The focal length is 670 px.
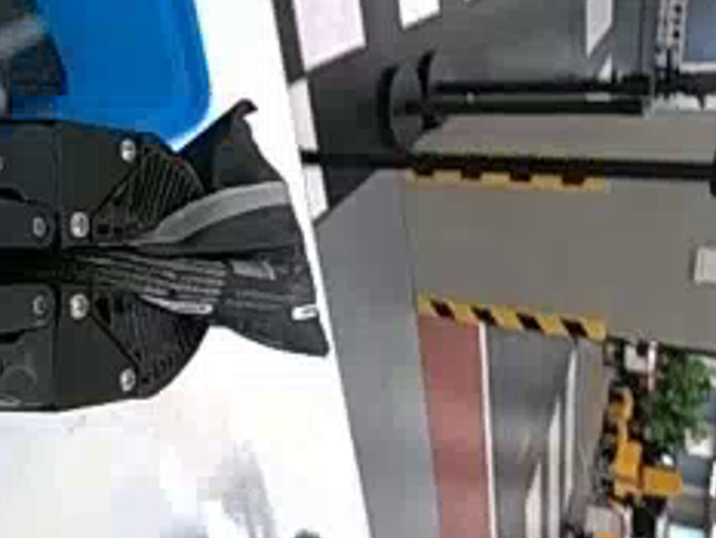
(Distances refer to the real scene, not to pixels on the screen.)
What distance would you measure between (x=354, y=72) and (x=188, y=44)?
1.949 m

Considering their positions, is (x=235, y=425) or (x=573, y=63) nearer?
(x=235, y=425)

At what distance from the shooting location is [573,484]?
7928 mm

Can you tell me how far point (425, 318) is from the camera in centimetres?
301.8

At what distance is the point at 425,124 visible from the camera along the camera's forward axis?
9.036 ft

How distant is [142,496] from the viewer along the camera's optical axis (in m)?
0.443

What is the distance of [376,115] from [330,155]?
0.655 m

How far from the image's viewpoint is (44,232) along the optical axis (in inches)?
6.67

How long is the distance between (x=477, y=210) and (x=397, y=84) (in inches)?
21.94

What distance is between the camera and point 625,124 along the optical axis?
100.66 inches

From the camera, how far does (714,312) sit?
2272mm

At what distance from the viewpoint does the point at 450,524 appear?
3.733 meters

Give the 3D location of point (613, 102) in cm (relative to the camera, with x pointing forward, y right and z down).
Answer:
(217.2, 86.3, -56.3)

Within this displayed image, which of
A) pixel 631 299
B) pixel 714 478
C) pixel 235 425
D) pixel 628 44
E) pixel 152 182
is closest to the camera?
pixel 152 182

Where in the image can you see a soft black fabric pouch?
(253,262)

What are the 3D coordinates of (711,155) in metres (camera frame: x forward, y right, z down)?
(2.218, 1.239, -0.400)

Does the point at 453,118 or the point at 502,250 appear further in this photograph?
the point at 453,118

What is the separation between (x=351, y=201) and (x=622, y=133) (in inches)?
43.28
